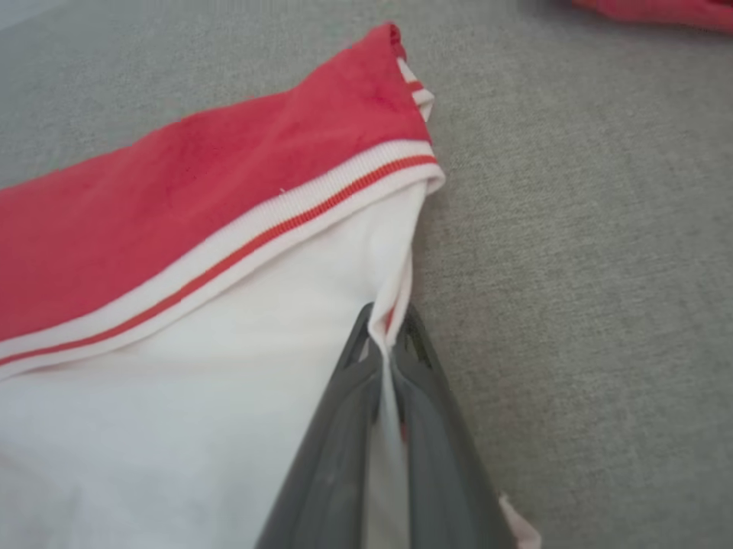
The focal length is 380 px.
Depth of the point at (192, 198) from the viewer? Looks like 13.1 cm.
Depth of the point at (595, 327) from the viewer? Looks like 9.7 cm.
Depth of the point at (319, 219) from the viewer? Looks like 11.0 cm.
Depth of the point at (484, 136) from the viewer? Looks like 12.7 cm.
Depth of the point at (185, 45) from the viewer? Looks like 18.8 cm.
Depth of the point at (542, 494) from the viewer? Looks like 8.8 cm.
